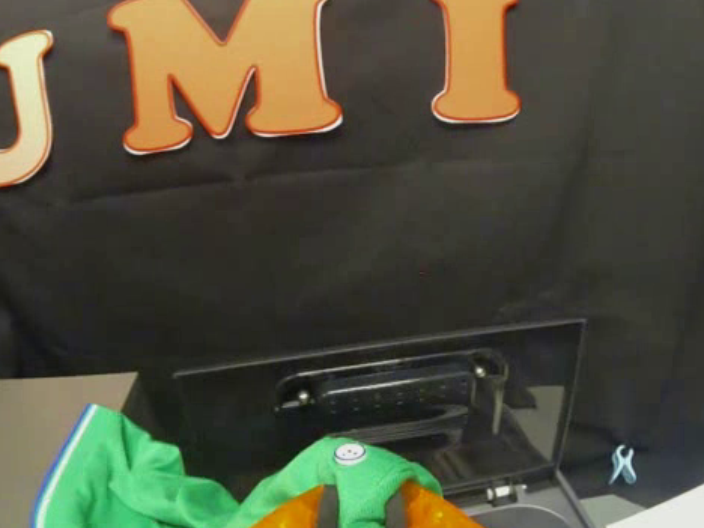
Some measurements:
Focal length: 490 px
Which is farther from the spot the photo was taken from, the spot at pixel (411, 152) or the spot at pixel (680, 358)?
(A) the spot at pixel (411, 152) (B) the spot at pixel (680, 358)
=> B
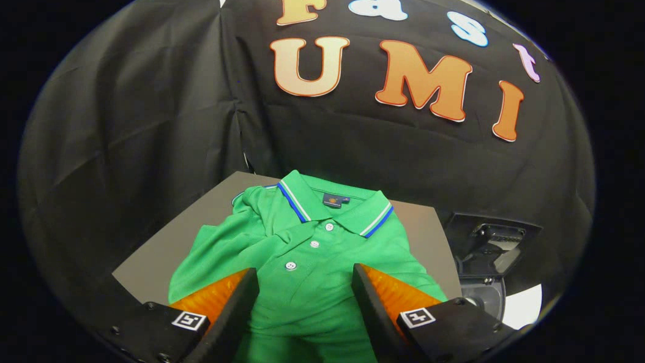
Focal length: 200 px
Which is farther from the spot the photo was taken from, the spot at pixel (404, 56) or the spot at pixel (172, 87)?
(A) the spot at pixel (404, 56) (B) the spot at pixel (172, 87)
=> A
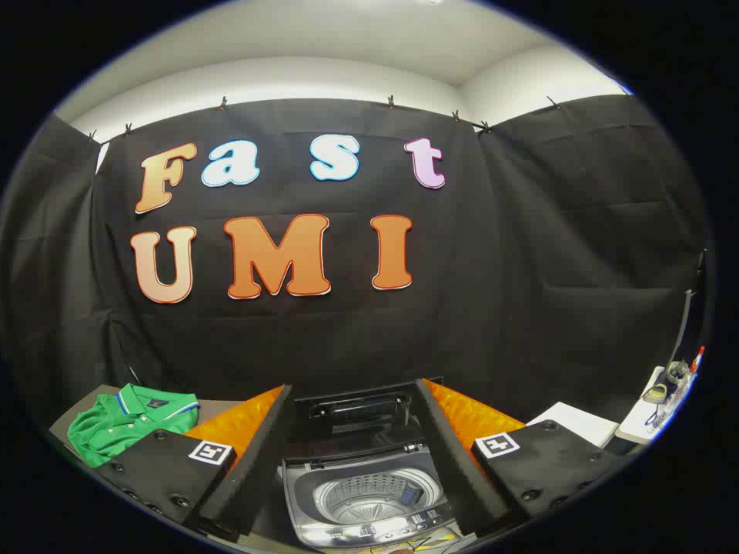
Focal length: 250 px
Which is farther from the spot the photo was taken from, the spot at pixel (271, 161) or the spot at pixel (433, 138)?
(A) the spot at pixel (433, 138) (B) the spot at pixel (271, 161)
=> A
